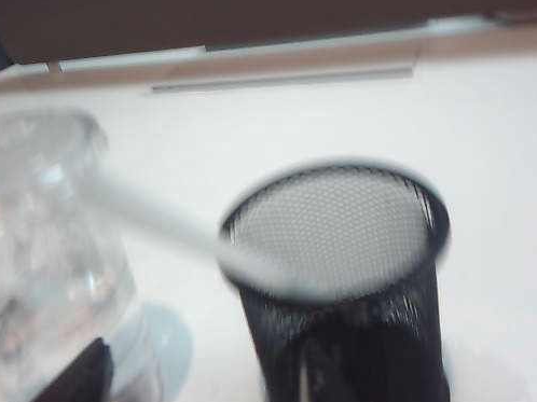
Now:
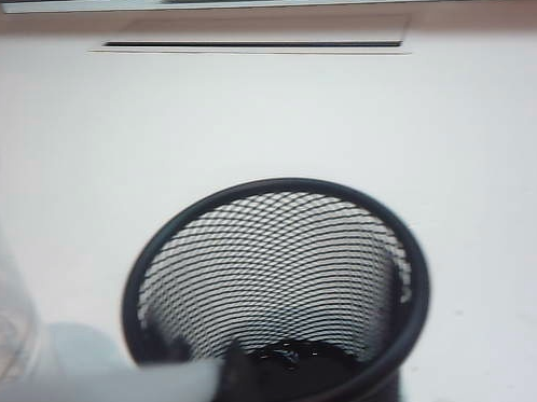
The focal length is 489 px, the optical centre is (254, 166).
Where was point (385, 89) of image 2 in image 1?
[399, 107]
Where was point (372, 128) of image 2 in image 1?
[388, 137]
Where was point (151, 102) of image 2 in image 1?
[195, 131]
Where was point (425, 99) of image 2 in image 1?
[434, 112]
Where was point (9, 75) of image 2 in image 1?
hidden
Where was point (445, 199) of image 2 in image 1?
[453, 186]
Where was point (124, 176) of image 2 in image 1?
[178, 188]
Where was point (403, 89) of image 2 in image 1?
[415, 105]
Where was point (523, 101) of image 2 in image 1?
[521, 107]
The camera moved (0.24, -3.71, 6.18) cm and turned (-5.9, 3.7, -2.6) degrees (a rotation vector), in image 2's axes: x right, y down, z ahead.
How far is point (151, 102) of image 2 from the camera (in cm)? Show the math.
Same point in image 1: (195, 131)
Lens distortion: small
With the camera's turn undone = (195, 131) rotated by (5.9, -3.7, 2.6) degrees = (165, 76)
Shift in y = 76 - 102 = -26 px
Pixels from centre = 76 - 166 = -90 px
Depth = (focal length × move down - pixels from centre × move ahead) / shift = (489 × (-3.71) - (-90) × 6.18) / (-26) = (-1814.19 - (-556.2)) / (-26) = -1257.99 / (-26) = 48.4 cm
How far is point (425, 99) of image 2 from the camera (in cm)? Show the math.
Same point in image 1: (434, 112)
Lens distortion: small
With the camera's turn undone = (434, 112) rotated by (5.9, -3.7, 2.6) degrees = (405, 70)
Shift in y = 70 - 99 = -29 px
Pixels from centre = 70 - 166 = -96 px
Depth = (focal length × move down - pixels from centre × move ahead) / shift = (489 × (-3.71) - (-96) × 6.18) / (-29) = (-1814.19 - (-593.28)) / (-29) = -1220.91 / (-29) = 42.1 cm
